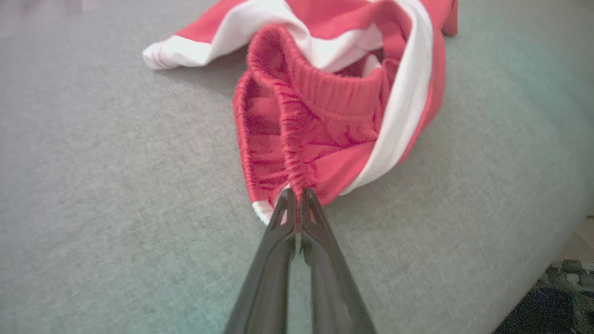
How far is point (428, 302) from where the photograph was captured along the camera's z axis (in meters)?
0.115

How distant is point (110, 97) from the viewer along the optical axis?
0.499ft

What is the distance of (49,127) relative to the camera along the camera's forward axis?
13.8 cm

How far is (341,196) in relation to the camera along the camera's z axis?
129 mm

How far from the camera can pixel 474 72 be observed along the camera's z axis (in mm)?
188

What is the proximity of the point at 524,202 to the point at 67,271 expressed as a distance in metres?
0.264

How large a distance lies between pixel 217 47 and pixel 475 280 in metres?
0.201

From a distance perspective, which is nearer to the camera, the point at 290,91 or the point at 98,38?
the point at 290,91

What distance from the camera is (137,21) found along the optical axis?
20.8cm

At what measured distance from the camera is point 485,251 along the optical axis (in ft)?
0.420

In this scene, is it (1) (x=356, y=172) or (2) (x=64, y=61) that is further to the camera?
(2) (x=64, y=61)

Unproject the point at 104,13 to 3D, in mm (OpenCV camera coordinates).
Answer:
(-201, -170, 222)

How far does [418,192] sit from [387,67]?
0.075 m

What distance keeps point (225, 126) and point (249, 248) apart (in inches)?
3.03

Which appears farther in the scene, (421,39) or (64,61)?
(64,61)

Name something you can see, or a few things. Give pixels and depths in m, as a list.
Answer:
- garment (324, 115): 0.105 m

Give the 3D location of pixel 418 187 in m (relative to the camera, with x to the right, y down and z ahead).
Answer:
(0.073, 0.006, 0.137)

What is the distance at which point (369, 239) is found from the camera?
122 millimetres
